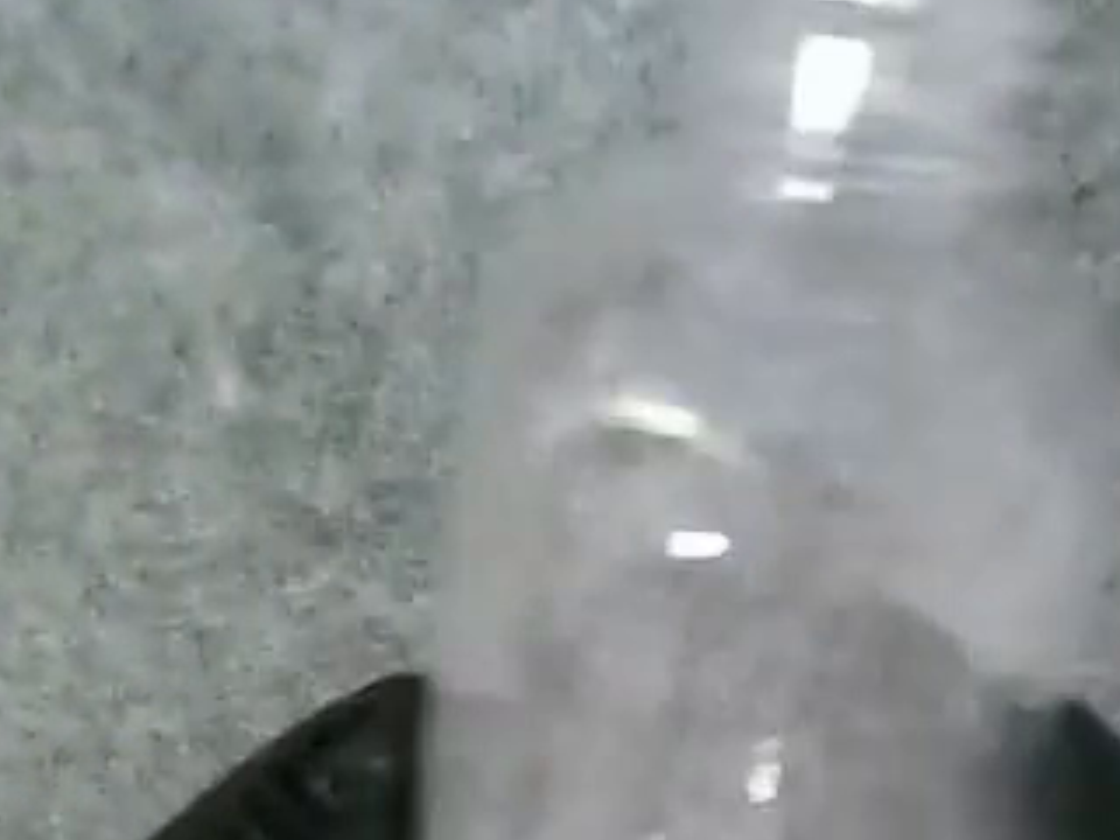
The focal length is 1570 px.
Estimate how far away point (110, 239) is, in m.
0.14
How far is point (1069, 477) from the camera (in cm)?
14.6
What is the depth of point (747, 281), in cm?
13.1
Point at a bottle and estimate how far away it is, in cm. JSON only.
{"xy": [785, 530], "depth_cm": 13.5}
